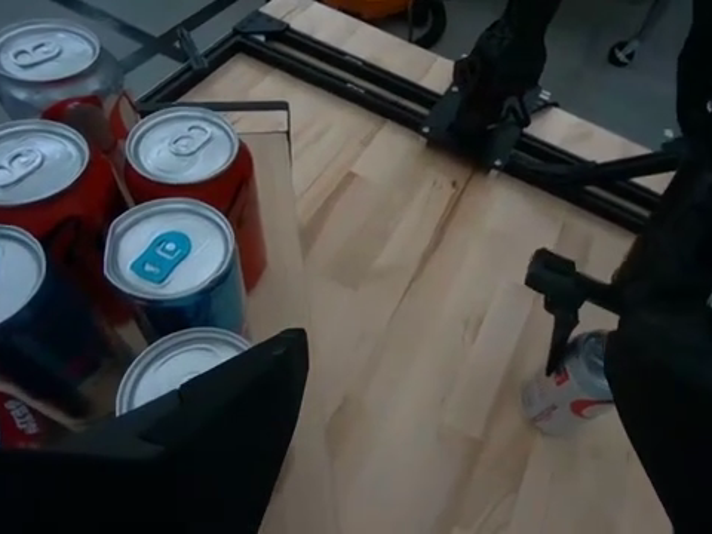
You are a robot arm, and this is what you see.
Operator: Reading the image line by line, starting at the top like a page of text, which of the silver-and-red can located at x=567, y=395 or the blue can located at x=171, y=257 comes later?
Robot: the silver-and-red can
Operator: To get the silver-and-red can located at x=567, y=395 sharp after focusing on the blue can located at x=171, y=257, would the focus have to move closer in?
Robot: no
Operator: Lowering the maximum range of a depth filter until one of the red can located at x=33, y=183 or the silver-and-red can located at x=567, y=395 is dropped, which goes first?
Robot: the silver-and-red can
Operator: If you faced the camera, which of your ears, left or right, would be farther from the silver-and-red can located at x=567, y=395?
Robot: right
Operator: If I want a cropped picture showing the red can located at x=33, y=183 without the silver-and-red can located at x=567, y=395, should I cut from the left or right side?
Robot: right
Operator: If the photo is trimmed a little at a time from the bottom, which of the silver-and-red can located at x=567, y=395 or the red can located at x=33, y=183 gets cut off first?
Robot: the silver-and-red can
